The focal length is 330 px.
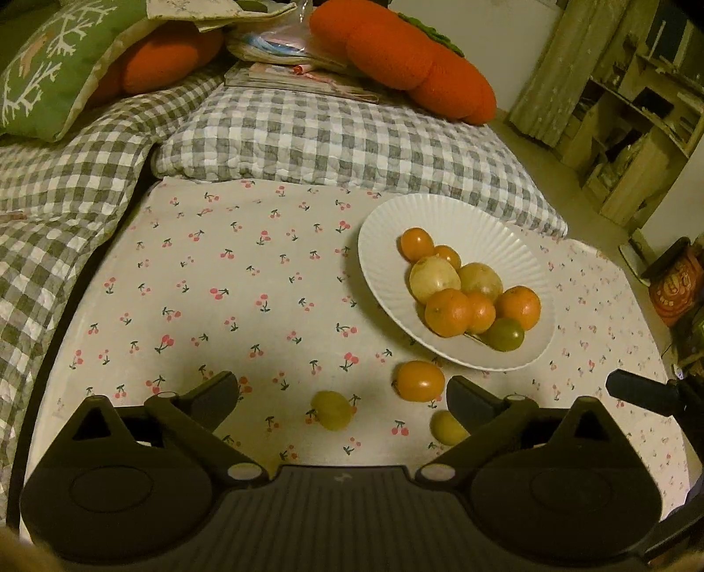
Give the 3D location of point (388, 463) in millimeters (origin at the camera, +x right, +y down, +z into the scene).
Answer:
(33, 117, 214)

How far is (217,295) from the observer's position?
0.270 meters

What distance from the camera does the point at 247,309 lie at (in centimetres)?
26.7

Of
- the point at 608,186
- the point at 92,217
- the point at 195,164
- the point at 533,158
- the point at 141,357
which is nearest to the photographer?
the point at 141,357

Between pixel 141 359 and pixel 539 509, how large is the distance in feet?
0.866

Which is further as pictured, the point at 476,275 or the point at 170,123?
the point at 170,123

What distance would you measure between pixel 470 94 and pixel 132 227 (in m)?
0.502

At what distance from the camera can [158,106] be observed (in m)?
0.350

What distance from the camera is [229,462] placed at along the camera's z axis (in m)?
0.065

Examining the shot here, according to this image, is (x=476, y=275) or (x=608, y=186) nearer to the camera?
(x=476, y=275)

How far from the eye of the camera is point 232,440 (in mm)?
204

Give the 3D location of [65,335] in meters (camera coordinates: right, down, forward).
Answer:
(-0.247, 0.030, 0.214)

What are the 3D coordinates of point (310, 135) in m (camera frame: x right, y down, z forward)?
(-0.037, -0.194, 0.350)

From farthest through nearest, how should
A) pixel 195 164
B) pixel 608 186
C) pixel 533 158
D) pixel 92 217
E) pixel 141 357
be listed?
1. pixel 533 158
2. pixel 608 186
3. pixel 195 164
4. pixel 92 217
5. pixel 141 357

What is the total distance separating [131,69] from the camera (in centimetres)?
31.5

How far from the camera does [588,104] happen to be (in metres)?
1.400

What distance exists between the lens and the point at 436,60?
0.371 metres

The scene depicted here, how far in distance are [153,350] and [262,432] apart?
0.109 m

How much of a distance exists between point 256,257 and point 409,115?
320mm

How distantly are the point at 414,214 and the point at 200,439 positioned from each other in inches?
12.04

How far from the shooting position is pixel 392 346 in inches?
10.69

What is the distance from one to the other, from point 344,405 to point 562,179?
6.850ft

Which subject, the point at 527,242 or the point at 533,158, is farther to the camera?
the point at 533,158
